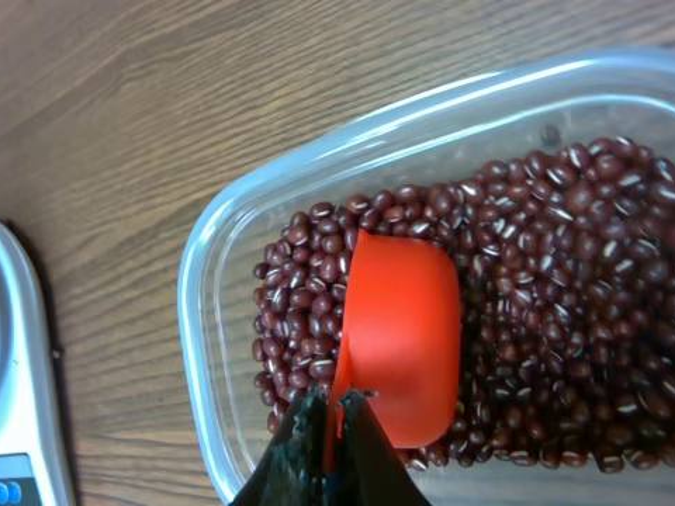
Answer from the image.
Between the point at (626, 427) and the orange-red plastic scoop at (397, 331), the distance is 69 millimetres.
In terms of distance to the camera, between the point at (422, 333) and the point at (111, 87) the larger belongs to the point at (111, 87).
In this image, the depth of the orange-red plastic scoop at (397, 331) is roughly 117 millimetres.
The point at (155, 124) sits 255 millimetres from the camera.
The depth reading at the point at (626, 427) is 122 millimetres.
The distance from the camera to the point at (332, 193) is 142 millimetres.
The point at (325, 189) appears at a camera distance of 136 millimetres.
